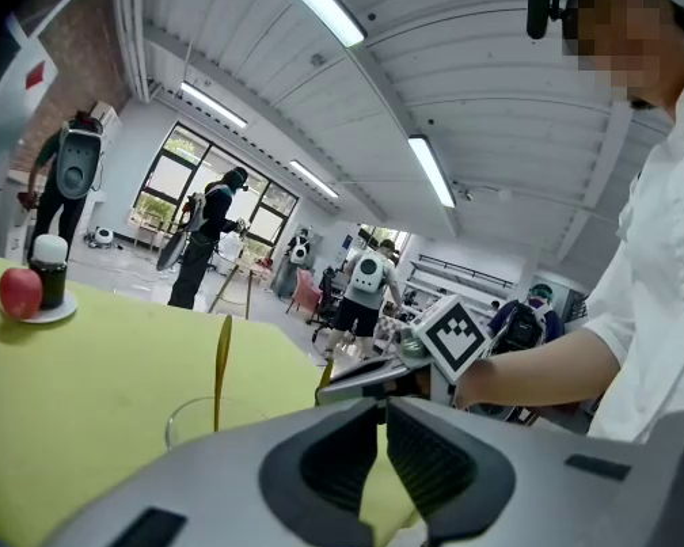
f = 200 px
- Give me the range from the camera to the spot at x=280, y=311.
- Close to 360.2 centimeters.
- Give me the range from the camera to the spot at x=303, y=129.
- Close to 291.6 centimeters.
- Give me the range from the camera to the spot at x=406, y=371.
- Close to 17.7 centimeters.
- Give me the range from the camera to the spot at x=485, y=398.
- Close to 16.9 centimeters.
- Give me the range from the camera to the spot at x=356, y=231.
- Close to 483.2 centimeters.
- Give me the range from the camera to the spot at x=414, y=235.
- Close to 421.4 centimeters.
